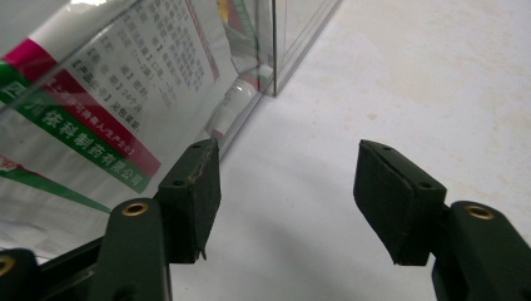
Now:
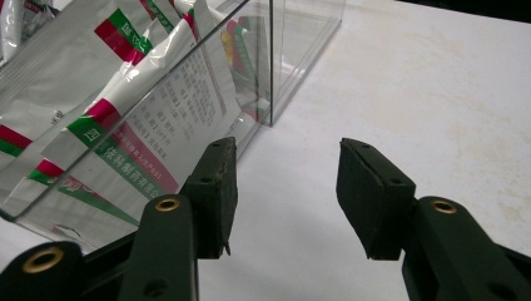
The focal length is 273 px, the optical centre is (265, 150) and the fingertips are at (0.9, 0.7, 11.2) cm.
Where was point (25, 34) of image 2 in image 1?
out of view
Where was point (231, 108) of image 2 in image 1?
[225, 71]
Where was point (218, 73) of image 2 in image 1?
[206, 23]
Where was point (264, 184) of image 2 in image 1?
[266, 163]
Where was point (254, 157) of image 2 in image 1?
[256, 131]
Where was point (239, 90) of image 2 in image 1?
[236, 54]
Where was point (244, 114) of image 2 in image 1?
[243, 82]
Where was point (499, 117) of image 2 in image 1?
out of view
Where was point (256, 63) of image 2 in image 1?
[255, 18]
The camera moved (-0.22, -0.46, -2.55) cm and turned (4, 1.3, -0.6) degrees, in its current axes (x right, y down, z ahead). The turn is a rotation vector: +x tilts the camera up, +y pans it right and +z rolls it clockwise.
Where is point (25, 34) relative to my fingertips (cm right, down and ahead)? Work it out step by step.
In image 1: out of view, so can't triangulate
Estimated depth: about 11.6 cm
Right of the camera = (x - centre x) * depth / focal length = (25 - 265) * 11.6 / 273 = -10.2 cm
Down from the camera = (y - centre y) * depth / focal length = (34 - 150) * 11.6 / 273 = -4.9 cm
From the fingertips = (right, down, depth) - fingertips = (-10.2, -4.9, 11.6) - (0.9, 0.7, 11.2) = (-11.1, -5.6, 0.4) cm
If I closed now, would that point be between the fingertips? no
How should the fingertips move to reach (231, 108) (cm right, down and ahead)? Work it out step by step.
In image 1: (225, 71)
Lens distortion: small
Corrected for the turn = (225, 71) rotated by (-4, -1.3, 0.6) degrees = (220, 91)
Shift in y = 91 - 108 = -17 px
Pixels from centre = 91 - 150 = -59 px
Depth = (focal length * move down - pixels from centre * move ahead) / shift = (273 * (-0.46) - (-59) * (-2.55)) / (-17) = (-125.58 - 150.45) / (-17) = -276.03 / (-17) = 16.2 cm
Right of the camera = (x - centre x) * depth / focal length = (231 - 265) * 16.2 / 273 = -2.0 cm
Down from the camera = (y - centre y) * depth / focal length = (108 - 150) * 16.2 / 273 = -2.5 cm
From the fingertips = (right, down, depth) - fingertips = (-2.0, -2.5, 16.2) - (0.9, 0.7, 11.2) = (-2.9, -3.2, 5.0) cm
If I closed now, would that point be between the fingertips? no
